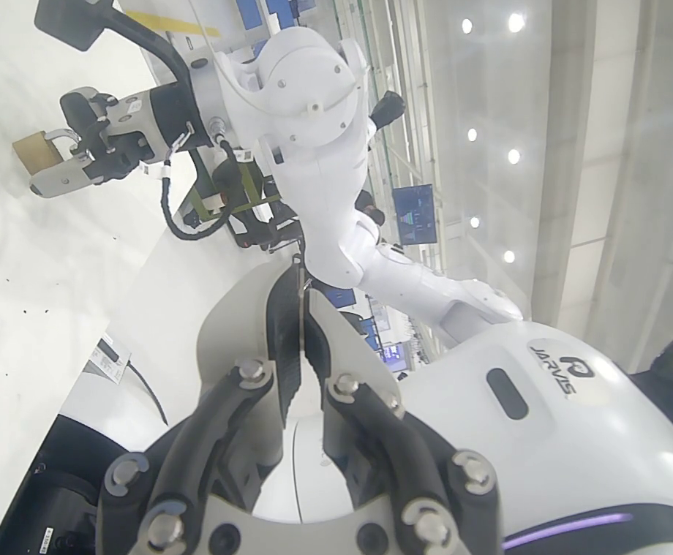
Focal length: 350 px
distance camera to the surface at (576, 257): 4.4 metres
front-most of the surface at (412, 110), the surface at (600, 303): the surface at (600, 303)
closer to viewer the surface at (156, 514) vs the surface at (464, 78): the surface at (156, 514)
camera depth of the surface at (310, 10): 4.9 metres
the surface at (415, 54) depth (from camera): 5.0 metres
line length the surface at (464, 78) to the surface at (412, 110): 0.7 metres
